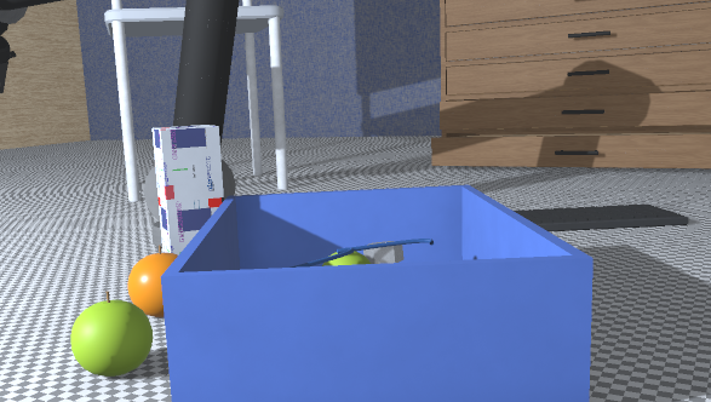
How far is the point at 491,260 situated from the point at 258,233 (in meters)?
0.434

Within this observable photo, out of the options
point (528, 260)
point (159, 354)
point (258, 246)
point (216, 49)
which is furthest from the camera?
point (216, 49)

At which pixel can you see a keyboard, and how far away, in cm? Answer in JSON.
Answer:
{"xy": [602, 217], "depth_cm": 120.5}

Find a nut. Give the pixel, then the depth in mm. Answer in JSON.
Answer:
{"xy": [384, 253], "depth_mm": 788}

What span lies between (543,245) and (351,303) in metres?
0.175

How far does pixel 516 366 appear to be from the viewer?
0.511 metres

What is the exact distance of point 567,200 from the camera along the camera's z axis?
1496 mm

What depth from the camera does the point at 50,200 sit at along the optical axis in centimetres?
180.4

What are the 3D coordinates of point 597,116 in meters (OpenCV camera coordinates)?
(0.639, -0.222, 1.947)

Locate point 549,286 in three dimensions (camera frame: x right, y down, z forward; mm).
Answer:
(134, 60, 504)

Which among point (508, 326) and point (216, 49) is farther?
point (216, 49)

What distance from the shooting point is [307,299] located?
0.495 m

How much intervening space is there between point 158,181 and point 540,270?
523 millimetres

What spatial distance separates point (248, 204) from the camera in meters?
0.874

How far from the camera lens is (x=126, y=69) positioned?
1682 millimetres

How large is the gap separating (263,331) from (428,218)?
1.405ft

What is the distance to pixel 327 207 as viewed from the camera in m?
0.881

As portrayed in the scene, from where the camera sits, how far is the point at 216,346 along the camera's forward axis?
19.55 inches

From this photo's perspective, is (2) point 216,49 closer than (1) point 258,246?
No
